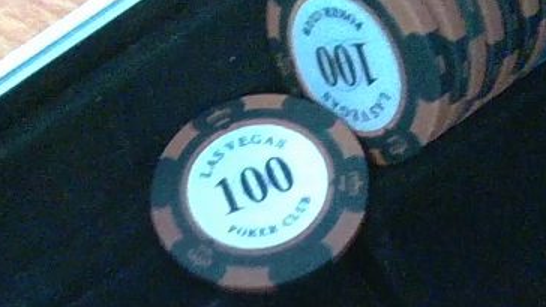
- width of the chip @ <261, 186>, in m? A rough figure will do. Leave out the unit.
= 0.04
